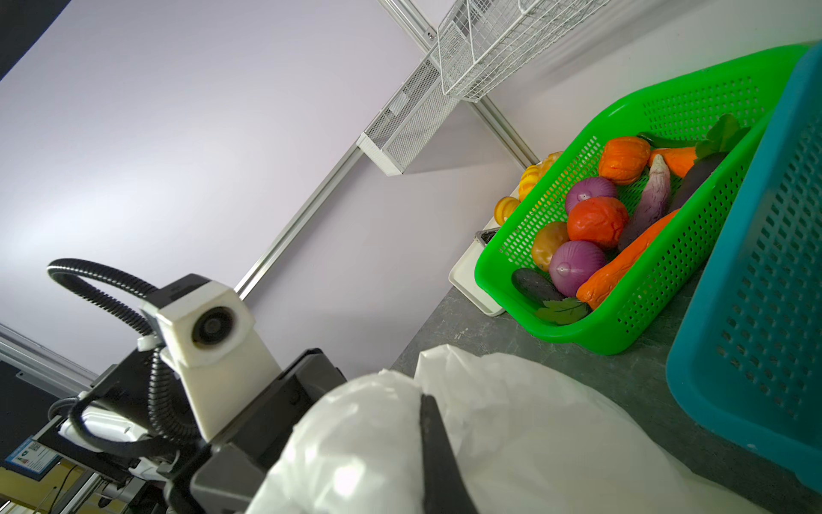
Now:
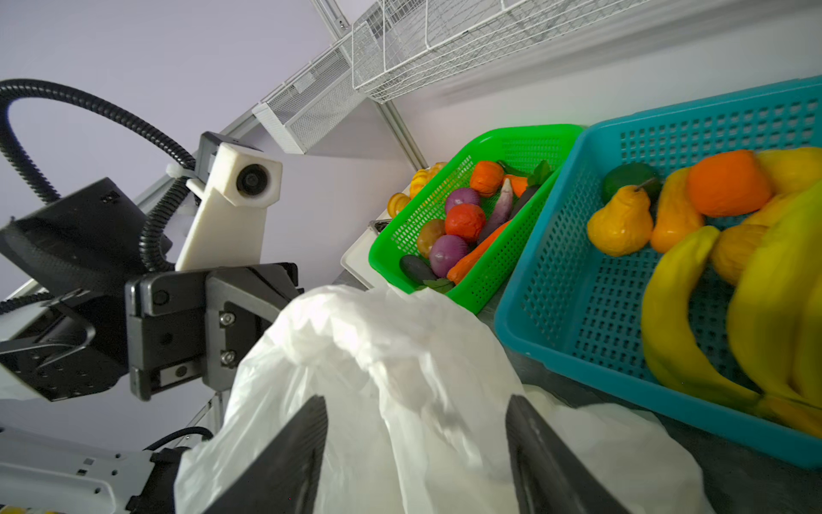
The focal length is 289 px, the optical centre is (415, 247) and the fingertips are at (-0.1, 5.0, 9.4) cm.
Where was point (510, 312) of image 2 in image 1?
[696, 361]
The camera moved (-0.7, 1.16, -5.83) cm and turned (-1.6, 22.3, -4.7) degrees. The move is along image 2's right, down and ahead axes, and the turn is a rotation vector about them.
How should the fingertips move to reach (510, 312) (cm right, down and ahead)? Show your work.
Match in image 1: (696, 361)
Lens distortion: small
Corrected for the turn = (696, 361) rotated by (1.6, -22.3, 4.7) degrees = (523, 341)
Parallax in y = 341 - 312 = 29 px
Pixels from centre = 341 - 247 = 94 px
Depth = (focal length * move down - pixels from centre * move ahead) / parallax = (289 * 1.16 - 94 * (-5.83)) / 29 = (335.24 - (-548.02)) / 29 = 883.26 / 29 = 30.5 cm
Right of the camera ~ 10.0 cm
Down from the camera ~ 6.3 cm
From the fingertips = (right, down, depth) - fingertips = (10.0, 6.3, 30.5) - (-0.1, 5.0, 9.4) = (10.1, 1.3, 21.1) cm
Would the fingertips close on that exact spot? no
